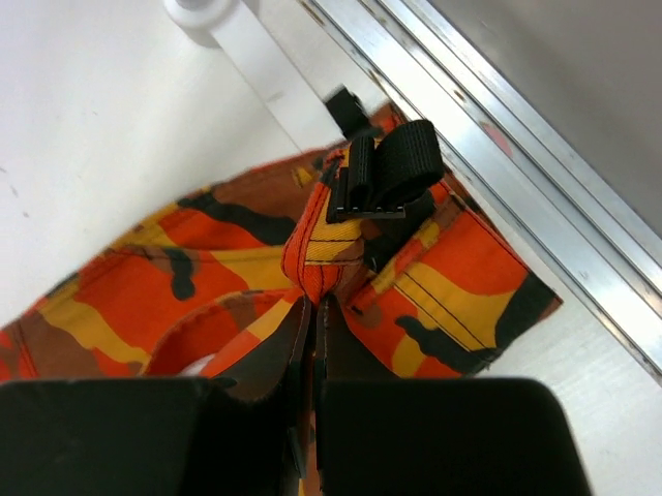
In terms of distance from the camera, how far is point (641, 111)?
220 millimetres

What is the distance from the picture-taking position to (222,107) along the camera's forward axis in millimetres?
279

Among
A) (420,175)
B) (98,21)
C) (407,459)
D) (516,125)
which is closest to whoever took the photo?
(407,459)

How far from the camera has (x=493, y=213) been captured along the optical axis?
0.246 metres

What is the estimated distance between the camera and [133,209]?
30.0 cm

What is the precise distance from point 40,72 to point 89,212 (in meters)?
0.118

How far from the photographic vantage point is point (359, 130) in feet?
0.762

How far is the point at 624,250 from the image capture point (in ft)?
0.770

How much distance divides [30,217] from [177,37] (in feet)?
0.610

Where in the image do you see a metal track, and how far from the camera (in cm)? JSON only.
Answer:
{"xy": [497, 155], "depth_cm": 24.9}

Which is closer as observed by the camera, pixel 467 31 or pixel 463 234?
pixel 463 234

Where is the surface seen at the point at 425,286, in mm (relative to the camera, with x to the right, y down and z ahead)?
(45, 17, 198)

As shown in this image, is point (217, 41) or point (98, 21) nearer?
point (217, 41)

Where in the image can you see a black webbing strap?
[388, 171]

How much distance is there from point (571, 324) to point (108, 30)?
374mm

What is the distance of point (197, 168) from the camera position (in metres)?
0.286

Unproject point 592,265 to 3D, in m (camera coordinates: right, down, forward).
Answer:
(0.153, 0.008, 0.239)

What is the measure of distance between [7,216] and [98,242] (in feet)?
0.303

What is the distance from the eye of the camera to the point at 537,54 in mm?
232
